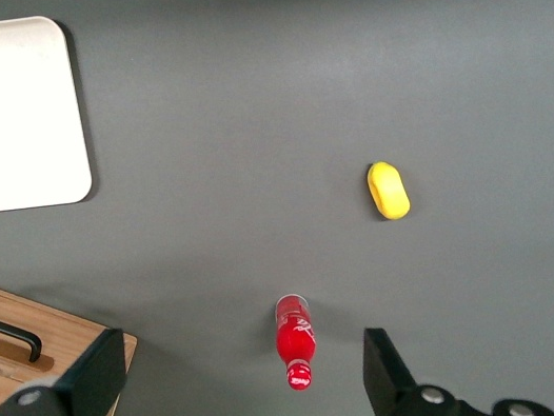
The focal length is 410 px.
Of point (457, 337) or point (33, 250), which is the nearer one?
point (33, 250)

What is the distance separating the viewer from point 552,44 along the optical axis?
588 mm

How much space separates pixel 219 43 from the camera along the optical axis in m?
0.570

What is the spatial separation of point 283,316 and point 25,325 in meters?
0.366

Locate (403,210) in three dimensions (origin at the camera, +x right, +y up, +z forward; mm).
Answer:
(180, -3, 584)

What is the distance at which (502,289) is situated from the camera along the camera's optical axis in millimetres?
657

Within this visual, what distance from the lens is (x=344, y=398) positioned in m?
0.684

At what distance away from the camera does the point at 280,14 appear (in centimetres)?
56.6

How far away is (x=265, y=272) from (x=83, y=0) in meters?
0.476

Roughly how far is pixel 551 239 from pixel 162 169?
0.611 m

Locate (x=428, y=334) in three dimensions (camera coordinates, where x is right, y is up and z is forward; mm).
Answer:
(244, -204, 667)

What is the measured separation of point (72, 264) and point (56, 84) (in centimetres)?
27.3

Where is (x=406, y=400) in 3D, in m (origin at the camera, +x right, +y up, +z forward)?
(0.030, -0.045, 0.097)

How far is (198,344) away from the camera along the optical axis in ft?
2.151

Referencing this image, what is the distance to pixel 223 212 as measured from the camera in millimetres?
616

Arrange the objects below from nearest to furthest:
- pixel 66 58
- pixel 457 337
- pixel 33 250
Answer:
pixel 66 58
pixel 33 250
pixel 457 337

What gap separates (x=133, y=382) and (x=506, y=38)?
2.565 feet

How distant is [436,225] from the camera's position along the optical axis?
2.077 feet

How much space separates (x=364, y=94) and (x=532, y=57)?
249 mm

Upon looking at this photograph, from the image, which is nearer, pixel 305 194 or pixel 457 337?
pixel 305 194

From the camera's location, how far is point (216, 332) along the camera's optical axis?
25.69 inches

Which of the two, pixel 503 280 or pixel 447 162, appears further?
pixel 503 280

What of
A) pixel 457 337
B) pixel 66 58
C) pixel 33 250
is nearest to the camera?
pixel 66 58
